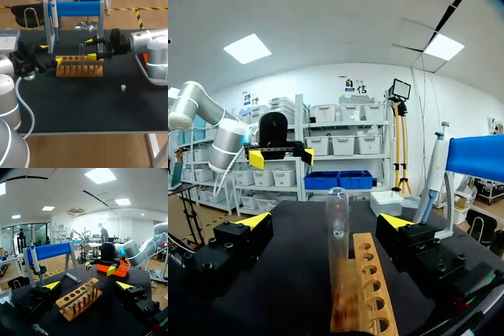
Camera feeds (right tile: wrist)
I need the actual distance from the spot at (238, 182) to the tube at pixel (339, 218), not the on-screen one.
A: 237 centimeters
B: 819 centimeters
C: 127 centimeters
D: 440 centimeters
-> A: 237 centimeters
What's the depth of the tube at pixel (339, 218) in this frame?
A: 6 centimeters
B: 12 centimeters
-> B: 12 centimeters
For this image, is the spot at (238, 182) less than 100 centimeters away from the camera?
A: No
B: Yes
-> A: No
How far away from the viewer does the spot at (291, 98) sit?
A: 112 centimeters
B: 229 centimeters
-> B: 229 centimeters
At what distance from the camera does the spot at (293, 110) appear?
A: 203 centimeters
B: 315 centimeters
-> A: 203 centimeters
how far is it the spot at (367, 91) to the spot at (439, 102)
A: 99 centimeters
B: 152 centimeters
-> B: 152 centimeters
I'd like the distance from the camera to the spot at (307, 74).
A: 370 centimeters
B: 135 centimeters
C: 224 centimeters
D: 82 centimeters
-> C: 224 centimeters
Does the spot at (367, 91) or the spot at (346, 109) sit farther from the camera?
A: the spot at (346, 109)
B: the spot at (367, 91)
-> B: the spot at (367, 91)
